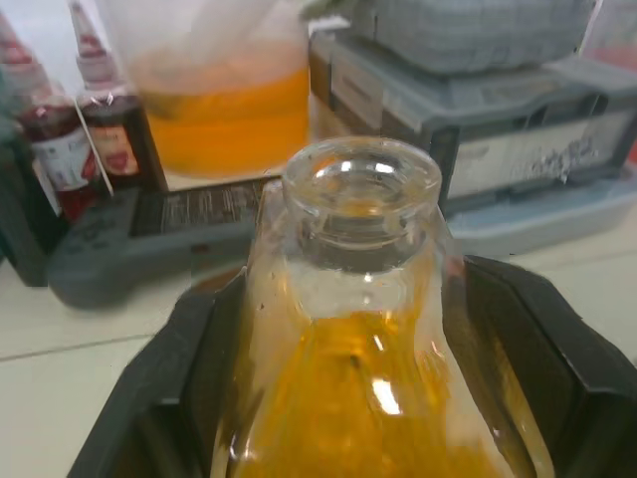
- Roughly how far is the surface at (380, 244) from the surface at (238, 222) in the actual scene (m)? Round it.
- Around 0.17 m.
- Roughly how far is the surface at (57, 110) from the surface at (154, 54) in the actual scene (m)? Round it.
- Around 0.08 m.
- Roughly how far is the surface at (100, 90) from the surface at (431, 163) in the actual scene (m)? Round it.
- Around 0.25 m.
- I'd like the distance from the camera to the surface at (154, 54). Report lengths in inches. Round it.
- That's 11 in.
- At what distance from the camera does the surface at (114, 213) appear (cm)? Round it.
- Estimated at 25 cm.
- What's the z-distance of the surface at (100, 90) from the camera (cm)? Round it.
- The camera is 25 cm from the surface at (100, 90).
